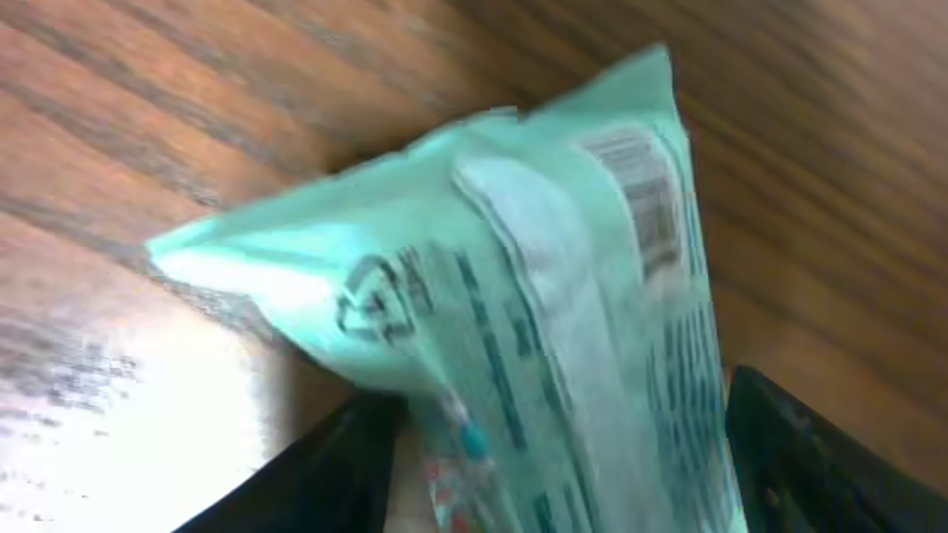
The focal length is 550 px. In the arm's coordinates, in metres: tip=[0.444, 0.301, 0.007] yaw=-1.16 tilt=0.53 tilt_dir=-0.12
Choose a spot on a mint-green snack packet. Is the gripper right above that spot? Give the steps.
Mint-green snack packet: pixel (545, 295)
Spot straight below the gripper: (538, 427)
Gap right in the image ≈ -0.006 m
Gap up in the image ≈ 0.026 m
Image right, in the arm's axes = (cos(yaw), sin(yaw)) = (cos(-1.16), sin(-1.16)) = (0.399, -0.917)
Image up, in the arm's axes = (-sin(yaw), cos(yaw)) = (0.917, 0.399)
Move = gap right × image right + gap up × image up = -0.006 × (0.399, -0.917) + 0.026 × (0.917, 0.399) = (0.021, 0.016) m
Goal = tip + move = (0.444, 0.301) + (0.021, 0.016) = (0.465, 0.317) m
Length of the move = √(0.021² + 0.016²) = 0.026 m
Lined up (within 0.02 m)? 0.026 ≥ 0.02, so no
